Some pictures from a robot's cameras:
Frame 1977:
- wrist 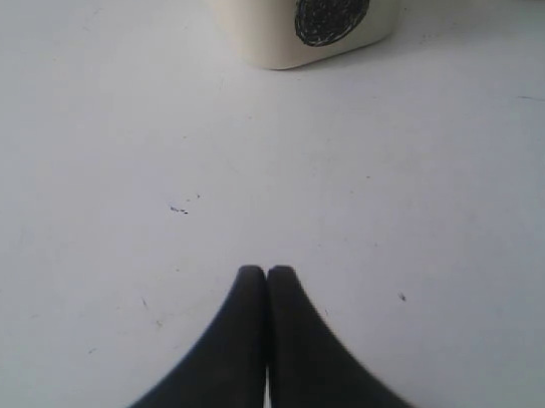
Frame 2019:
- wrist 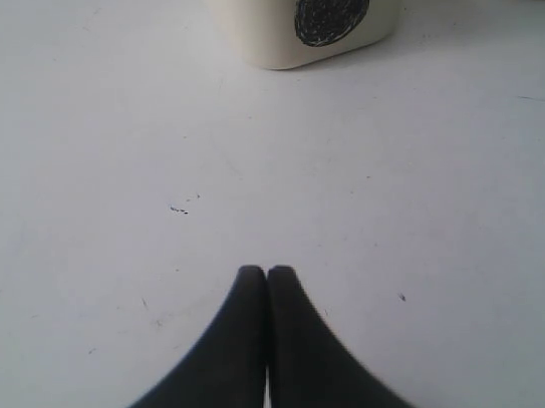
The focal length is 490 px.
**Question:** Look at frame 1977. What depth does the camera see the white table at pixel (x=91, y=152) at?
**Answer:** Estimated at 14.3 in.

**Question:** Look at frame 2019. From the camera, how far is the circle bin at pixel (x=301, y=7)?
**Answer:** Around 14.4 in.

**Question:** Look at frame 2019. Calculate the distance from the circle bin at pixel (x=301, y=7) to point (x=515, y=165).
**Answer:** My estimate is 7.3 in.

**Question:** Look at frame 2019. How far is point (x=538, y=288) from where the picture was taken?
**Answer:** Roughly 9.9 in.

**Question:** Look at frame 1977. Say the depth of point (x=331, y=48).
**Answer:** Point (x=331, y=48) sits about 16.2 in away.

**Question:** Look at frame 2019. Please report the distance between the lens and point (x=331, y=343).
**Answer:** Its depth is about 3.3 in.

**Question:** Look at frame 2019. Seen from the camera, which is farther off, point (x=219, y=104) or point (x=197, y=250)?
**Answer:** Point (x=219, y=104) sits farther back.

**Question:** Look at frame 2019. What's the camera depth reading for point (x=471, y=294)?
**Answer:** That's 9.9 in.

